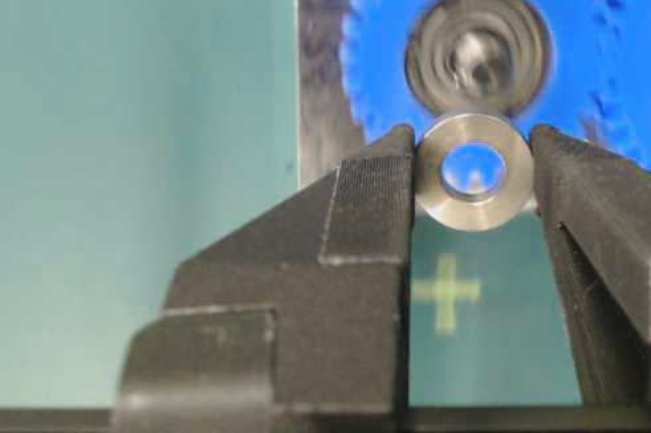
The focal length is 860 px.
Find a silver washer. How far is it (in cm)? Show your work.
Location: (472, 213)
Endpoints: (473, 113), (473, 231)
Span in the image = 231 − 113 = 118 px
True span ≈ 2.3 cm
Depth = focal length × true span / span in the image = 860 × 2.3 / 118 = 16.8 cm
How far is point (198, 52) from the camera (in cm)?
26.5
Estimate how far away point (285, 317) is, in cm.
8.3
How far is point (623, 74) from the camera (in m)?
0.20
